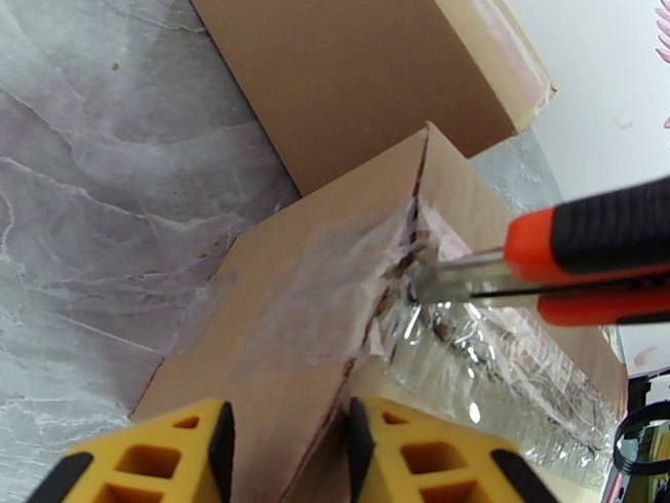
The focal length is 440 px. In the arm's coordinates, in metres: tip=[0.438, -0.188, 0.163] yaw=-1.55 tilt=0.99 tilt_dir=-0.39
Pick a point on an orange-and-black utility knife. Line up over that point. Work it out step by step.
Orange-and-black utility knife: at (611, 239)
Going straight down, the gripper lands at: (300, 412)
Gap right in the picture ~ 0.012 m
Gap up in the picture ~ 0.025 m
Picture right, in the arm's axes = (cos(yaw), sin(yaw)) = (cos(-1.55), sin(-1.55)) = (0.021, -1.000)
Picture up, in the arm's axes = (-sin(yaw), cos(yaw)) = (1.000, 0.021)
Move = gap right * picture right + gap up * picture up = 0.012 * (0.021, -1.000) + 0.025 * (1.000, 0.021) = (0.025, -0.011) m
Target = tip + move = (0.438, -0.188) + (0.025, -0.011) = (0.463, -0.199) m
Distance to move = sqrt(0.025**2 + (-0.011)**2) = 0.027 m
Lined up before moving (within 0.02 m)? 0.027 >= 0.02, so no
